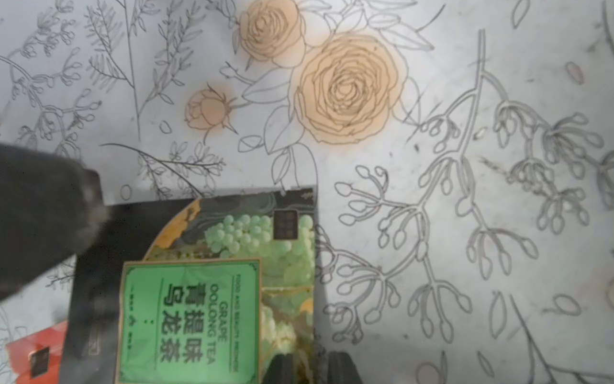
pixel column 394, row 150 camera range: 10.6 cm
distance pixel column 274, row 130 to pixel column 540, row 172: 8.6 cm
pixel column 272, row 200 z distance from camera: 11.3 cm
distance camera to pixel column 540, row 172: 9.2 cm
depth of pixel column 385, row 119: 10.8 cm
distance pixel column 385, row 119 to pixel column 394, row 150: 1.0 cm
line length pixel column 272, row 200 to pixel column 326, row 255: 2.6 cm
camera depth of pixel column 274, row 130: 12.0 cm
